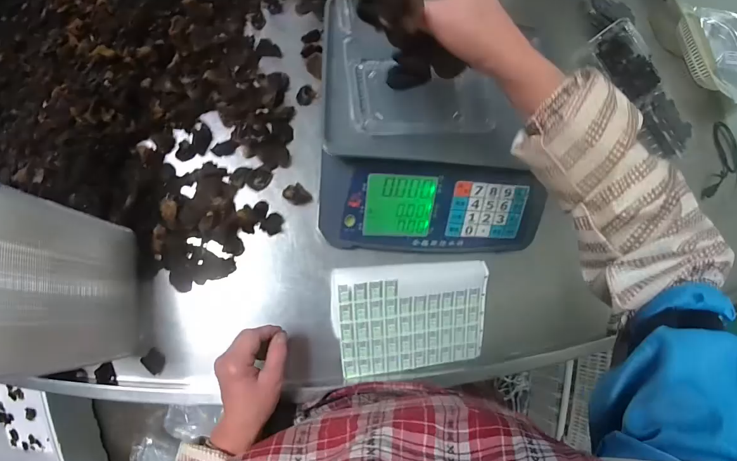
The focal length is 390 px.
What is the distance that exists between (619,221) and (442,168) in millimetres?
267

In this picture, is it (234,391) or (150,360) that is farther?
(150,360)

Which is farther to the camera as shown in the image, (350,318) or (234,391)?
(350,318)

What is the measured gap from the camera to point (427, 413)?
0.836 feet

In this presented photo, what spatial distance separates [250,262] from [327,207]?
0.948 m

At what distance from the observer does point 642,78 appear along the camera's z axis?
2.178 ft

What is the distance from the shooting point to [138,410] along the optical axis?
1.079m

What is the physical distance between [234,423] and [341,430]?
162 millimetres

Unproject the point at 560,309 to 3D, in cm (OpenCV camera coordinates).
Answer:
(42.9, 17.3, 78.0)

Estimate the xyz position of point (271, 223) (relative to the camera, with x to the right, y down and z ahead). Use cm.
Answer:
(-13.4, -1.0, 53.2)

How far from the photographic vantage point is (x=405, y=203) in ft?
1.648

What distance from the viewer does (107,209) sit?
1.410ft

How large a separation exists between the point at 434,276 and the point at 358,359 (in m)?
0.155

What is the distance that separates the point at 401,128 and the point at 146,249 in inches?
14.85

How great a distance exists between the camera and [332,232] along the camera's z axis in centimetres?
51.0

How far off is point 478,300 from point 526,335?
0.333 m

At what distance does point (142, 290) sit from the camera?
1.597ft

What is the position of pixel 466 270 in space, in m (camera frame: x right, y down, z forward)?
(0.134, 0.054, 0.521)

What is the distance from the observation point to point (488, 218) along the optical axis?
524mm

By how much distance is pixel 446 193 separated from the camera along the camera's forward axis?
499 mm
